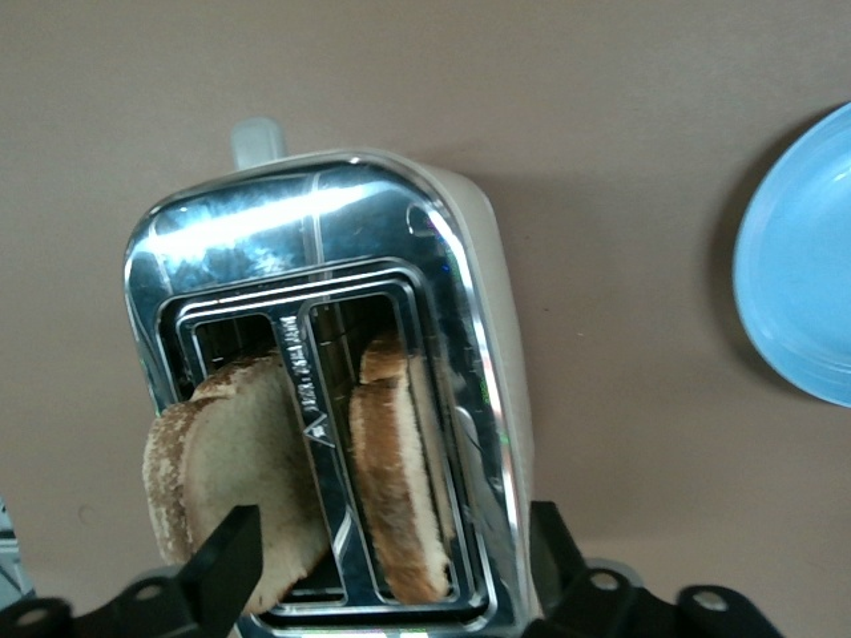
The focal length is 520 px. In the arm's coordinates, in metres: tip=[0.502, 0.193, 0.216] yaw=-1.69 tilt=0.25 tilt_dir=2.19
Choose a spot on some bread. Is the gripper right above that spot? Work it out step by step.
Bread: at (391, 475)
Spot straight below the gripper: (412, 480)
Error right in the picture ≈ -0.006 m
Error up in the picture ≈ 0.003 m
Picture right, in the arm's axes = (cos(yaw), sin(yaw)) = (cos(-1.69), sin(-1.69)) = (-0.119, -0.993)
Picture up, in the arm's axes = (-sin(yaw), cos(yaw)) = (0.993, -0.119)
Move = error right * picture right + error up * picture up = -0.006 * (-0.119, -0.993) + 0.003 * (0.993, -0.119) = (0.004, 0.006) m
Goal = tip + move = (0.502, 0.193) + (0.004, 0.006) = (0.506, 0.199) m
Distance to move = sqrt(0.004^2 + 0.006^2) = 0.007 m
Lined up (within 0.02 m)? 0.007 < 0.02, so yes
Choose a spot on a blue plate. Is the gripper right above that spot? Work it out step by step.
Blue plate: at (793, 246)
Spot straight below the gripper: (412, 480)
Error right in the picture ≈ 0.203 m
Error up in the picture ≈ 0.064 m
Picture right, in the arm's axes = (cos(yaw), sin(yaw)) = (cos(-1.69), sin(-1.69)) = (-0.119, -0.993)
Picture up, in the arm's axes = (-sin(yaw), cos(yaw)) = (0.993, -0.119)
Move = error right * picture right + error up * picture up = 0.203 * (-0.119, -0.993) + 0.064 * (0.993, -0.119) = (0.039, -0.209) m
Goal = tip + move = (0.502, 0.193) + (0.039, -0.209) = (0.541, -0.016) m
Distance to move = sqrt(0.039^2 + (-0.209)^2) = 0.213 m
Lined up (within 0.02 m)? 0.213 >= 0.02, so no
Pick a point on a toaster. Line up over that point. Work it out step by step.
Toaster: at (297, 255)
Spot straight below the gripper: (412, 480)
Error right in the picture ≈ -0.049 m
Error up in the picture ≈ 0.078 m
Picture right, in the arm's axes = (cos(yaw), sin(yaw)) = (cos(-1.69), sin(-1.69)) = (-0.119, -0.993)
Picture up, in the arm's axes = (-sin(yaw), cos(yaw)) = (0.993, -0.119)
Move = error right * picture right + error up * picture up = -0.049 * (-0.119, -0.993) + 0.078 * (0.993, -0.119) = (0.083, 0.039) m
Goal = tip + move = (0.502, 0.193) + (0.083, 0.039) = (0.585, 0.232) m
Distance to move = sqrt(0.083^2 + 0.039^2) = 0.092 m
Lined up before moving (within 0.02 m)? 0.092 >= 0.02, so no
